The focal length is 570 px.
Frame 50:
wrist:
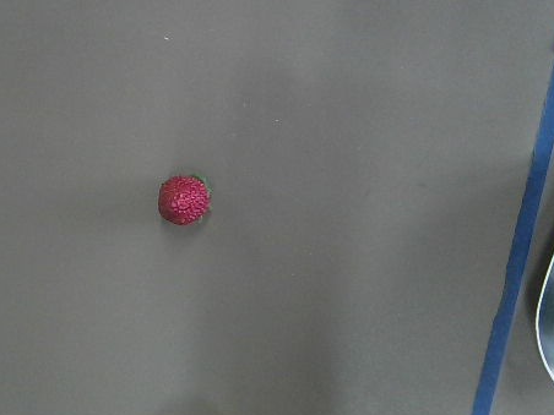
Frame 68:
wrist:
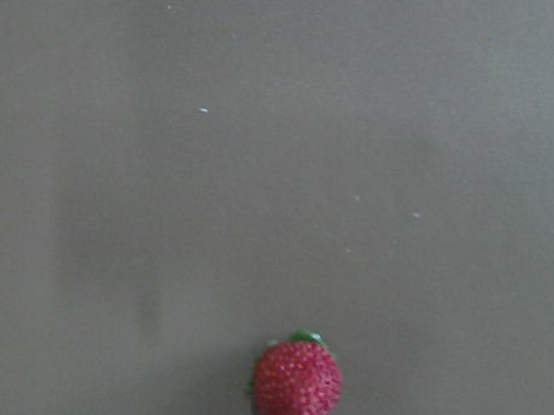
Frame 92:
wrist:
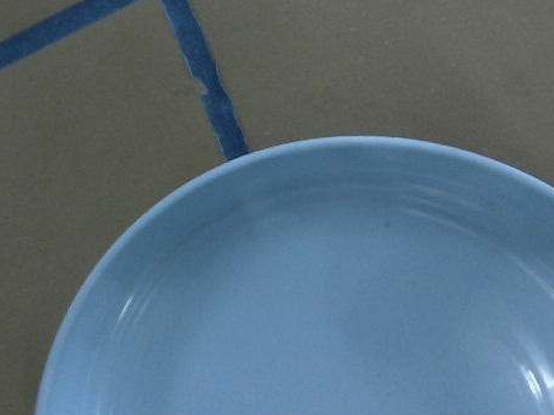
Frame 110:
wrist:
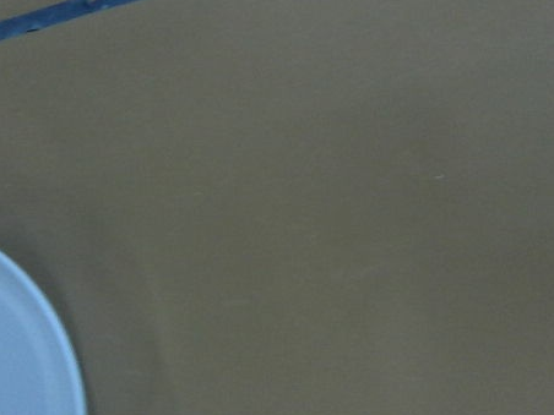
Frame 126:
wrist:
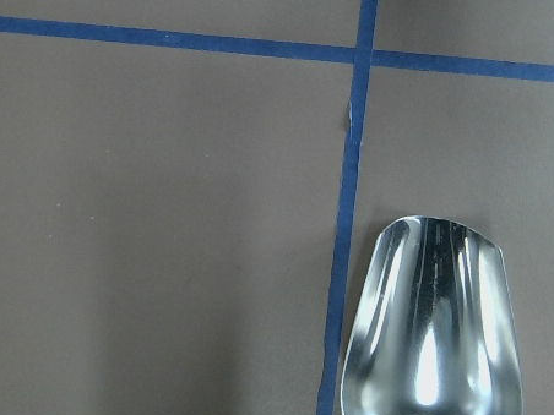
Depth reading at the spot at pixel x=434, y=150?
around 34.7 centimeters
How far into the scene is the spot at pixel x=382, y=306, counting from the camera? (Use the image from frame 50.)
around 35.3 centimeters
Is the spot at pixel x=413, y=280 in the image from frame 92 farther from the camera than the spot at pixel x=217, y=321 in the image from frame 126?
no
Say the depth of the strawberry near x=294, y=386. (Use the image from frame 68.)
around 21.1 centimeters
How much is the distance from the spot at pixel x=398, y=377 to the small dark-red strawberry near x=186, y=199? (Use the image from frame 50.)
around 16.8 centimeters
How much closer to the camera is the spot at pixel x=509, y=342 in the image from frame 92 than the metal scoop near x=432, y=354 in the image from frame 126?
15.9 centimeters
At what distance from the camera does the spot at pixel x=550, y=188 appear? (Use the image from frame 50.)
around 33.6 centimeters
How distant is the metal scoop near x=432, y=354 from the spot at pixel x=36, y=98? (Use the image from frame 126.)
around 28.9 centimeters
